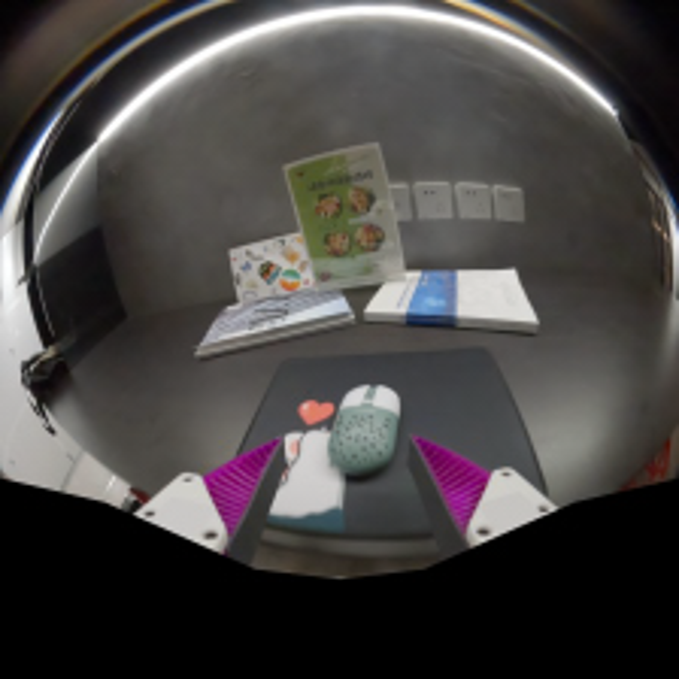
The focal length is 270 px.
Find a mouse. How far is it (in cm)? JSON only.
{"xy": [365, 434], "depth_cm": 21.5}
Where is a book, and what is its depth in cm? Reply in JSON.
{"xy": [483, 301], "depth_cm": 41.4}
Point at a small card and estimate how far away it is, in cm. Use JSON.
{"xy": [280, 265], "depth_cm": 64.6}
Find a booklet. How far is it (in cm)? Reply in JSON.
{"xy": [344, 207], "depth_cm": 51.7}
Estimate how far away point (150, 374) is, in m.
0.430
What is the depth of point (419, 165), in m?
0.500
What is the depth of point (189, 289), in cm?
77.1
